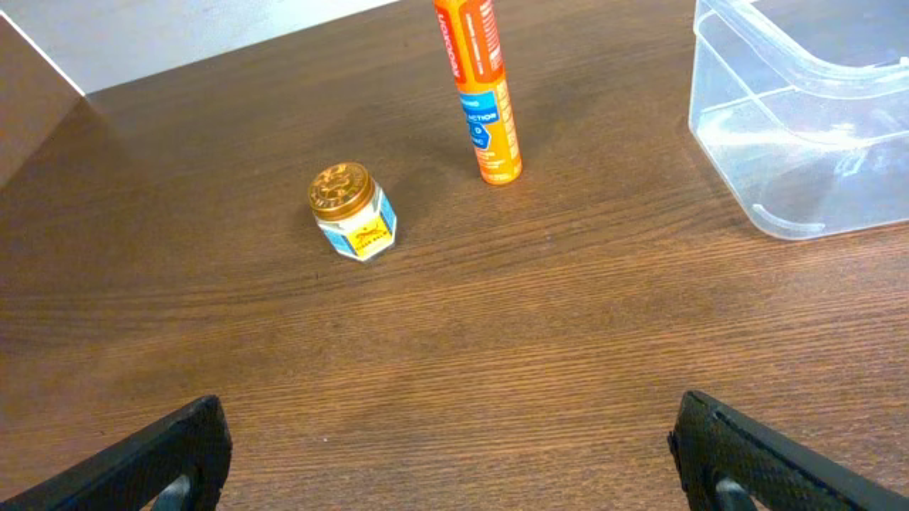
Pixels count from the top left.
Q1. From the camera's view, is it false that the jar is to the right of the gripper?
1: no 2: yes
A1. 2

Q2. Would a small leftward step of the gripper, as seen by the wrist camera, shrink its side-to-side gap to the jar?
1: no 2: yes
A2. 2

